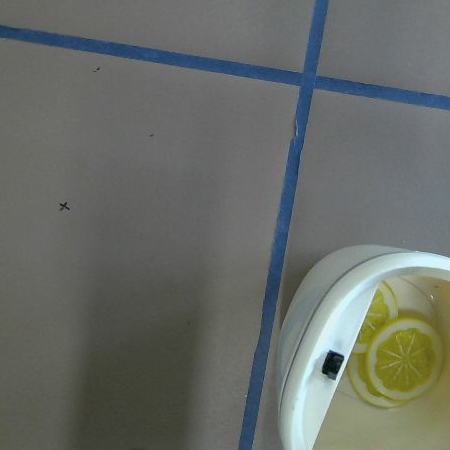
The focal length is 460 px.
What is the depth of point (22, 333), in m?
0.352
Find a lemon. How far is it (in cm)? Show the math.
Pixel: (405, 350)
Opposite edges: (404, 318), (404, 399)
Size in the image = 399 - 318 = 81 px
Real size: about 6.0 cm
Depth = focal length * real size / size in the image = 460 * 6.0 / 81 = 34.1 cm
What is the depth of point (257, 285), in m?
0.350
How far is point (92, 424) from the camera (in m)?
0.351
